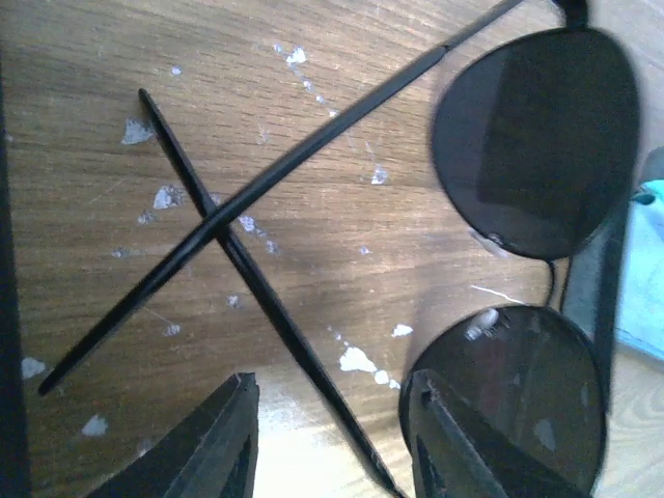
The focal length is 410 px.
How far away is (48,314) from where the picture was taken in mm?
80

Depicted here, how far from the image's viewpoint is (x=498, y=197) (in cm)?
15.1

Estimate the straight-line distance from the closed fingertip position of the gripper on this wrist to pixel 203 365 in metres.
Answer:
0.03

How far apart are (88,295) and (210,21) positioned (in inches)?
2.64

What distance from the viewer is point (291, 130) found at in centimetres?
10.6

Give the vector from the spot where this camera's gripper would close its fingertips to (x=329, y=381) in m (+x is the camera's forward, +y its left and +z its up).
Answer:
(0.021, 0.001, -0.002)

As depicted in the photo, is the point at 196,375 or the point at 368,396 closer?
the point at 196,375

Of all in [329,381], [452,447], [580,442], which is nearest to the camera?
[452,447]

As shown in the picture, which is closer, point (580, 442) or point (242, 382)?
point (242, 382)

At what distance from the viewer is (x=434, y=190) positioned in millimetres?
134

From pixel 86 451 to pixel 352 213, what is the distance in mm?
85

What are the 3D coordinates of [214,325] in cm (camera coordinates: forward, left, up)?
(9.8, 2.8, -1.7)

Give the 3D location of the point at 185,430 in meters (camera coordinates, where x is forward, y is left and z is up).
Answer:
(0.067, 0.024, -0.029)

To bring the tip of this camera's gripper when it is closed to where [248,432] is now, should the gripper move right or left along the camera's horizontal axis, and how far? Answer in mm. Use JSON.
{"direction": "left", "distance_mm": 19}

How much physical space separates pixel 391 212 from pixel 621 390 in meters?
0.19

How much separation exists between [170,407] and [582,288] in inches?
6.59

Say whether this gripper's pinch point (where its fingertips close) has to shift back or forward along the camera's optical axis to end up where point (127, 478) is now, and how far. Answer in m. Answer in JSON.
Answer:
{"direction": "back", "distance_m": 0.041}

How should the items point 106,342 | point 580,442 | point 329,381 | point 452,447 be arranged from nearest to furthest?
point 452,447
point 106,342
point 329,381
point 580,442

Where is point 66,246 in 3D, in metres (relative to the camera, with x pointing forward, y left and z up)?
(0.081, 0.053, 0.001)

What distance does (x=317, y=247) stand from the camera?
11.2 centimetres

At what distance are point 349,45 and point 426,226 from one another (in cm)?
6.0

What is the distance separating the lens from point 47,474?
82mm

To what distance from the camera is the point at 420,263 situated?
0.435ft

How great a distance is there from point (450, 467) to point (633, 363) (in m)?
0.22

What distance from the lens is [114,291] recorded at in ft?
0.28

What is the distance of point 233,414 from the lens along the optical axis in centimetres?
7.6

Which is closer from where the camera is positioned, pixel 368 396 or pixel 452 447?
pixel 452 447
